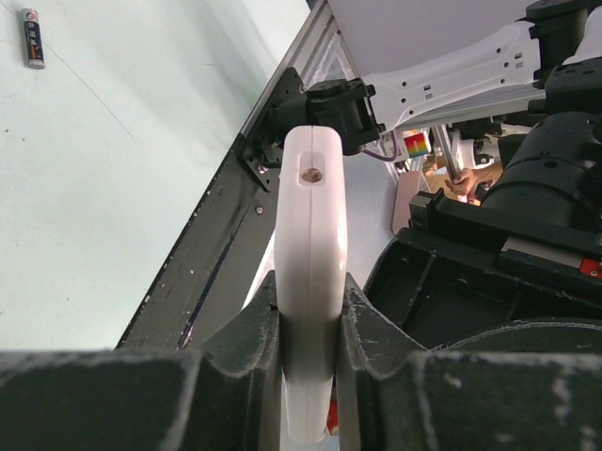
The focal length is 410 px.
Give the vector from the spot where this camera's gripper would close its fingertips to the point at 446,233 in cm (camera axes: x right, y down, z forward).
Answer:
(6.4, -1.5, 3.9)

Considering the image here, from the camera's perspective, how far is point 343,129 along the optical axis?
483 millimetres

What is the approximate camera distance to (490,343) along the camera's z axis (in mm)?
156

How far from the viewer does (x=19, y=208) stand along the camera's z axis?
0.994ft

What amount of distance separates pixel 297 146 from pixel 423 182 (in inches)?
36.28

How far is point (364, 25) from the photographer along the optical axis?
732 mm

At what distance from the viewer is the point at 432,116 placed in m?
0.783

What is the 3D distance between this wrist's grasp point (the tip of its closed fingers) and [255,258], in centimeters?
37.3

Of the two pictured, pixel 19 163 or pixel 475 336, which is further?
pixel 19 163

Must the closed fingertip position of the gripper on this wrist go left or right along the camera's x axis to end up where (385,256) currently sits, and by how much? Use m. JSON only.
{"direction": "right", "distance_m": 0.036}

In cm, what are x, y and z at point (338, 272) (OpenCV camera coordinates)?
(0.9, 1.1, 9.2)

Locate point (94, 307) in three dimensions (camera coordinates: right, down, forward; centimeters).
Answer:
(-17.3, 6.9, 34.5)

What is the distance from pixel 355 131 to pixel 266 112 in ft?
0.431

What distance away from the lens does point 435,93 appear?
0.461 metres

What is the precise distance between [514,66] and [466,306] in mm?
374

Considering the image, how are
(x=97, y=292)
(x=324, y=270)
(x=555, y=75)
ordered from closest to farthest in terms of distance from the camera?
(x=324, y=270)
(x=555, y=75)
(x=97, y=292)

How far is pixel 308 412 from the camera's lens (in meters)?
0.114

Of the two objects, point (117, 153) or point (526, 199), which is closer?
point (526, 199)

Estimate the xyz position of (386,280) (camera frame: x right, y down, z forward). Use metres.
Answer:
(0.042, 0.027, 0.196)

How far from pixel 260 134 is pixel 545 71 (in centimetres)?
34.1

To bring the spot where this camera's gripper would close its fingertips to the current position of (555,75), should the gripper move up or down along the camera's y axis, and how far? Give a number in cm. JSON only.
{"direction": "up", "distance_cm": 11.9}

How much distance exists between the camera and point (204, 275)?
44.7 centimetres

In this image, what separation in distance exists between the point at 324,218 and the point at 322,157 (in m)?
0.020

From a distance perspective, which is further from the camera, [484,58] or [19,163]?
[484,58]

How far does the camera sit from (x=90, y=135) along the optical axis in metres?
0.352

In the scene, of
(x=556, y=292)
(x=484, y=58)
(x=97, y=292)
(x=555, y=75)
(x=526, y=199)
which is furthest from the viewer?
(x=484, y=58)

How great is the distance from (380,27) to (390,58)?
0.062m
